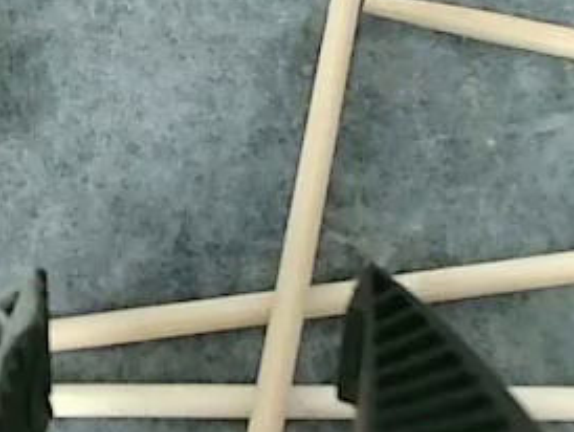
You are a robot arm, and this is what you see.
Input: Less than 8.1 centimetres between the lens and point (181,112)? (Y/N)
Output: N.
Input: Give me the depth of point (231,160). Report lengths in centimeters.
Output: 18 centimetres.
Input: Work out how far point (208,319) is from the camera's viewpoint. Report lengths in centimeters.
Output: 17 centimetres.
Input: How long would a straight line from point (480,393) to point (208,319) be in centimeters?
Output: 7 centimetres.
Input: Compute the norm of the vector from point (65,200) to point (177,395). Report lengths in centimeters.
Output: 4 centimetres.
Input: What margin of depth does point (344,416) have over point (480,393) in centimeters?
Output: 7 centimetres.
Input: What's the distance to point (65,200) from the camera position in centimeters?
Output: 18 centimetres.
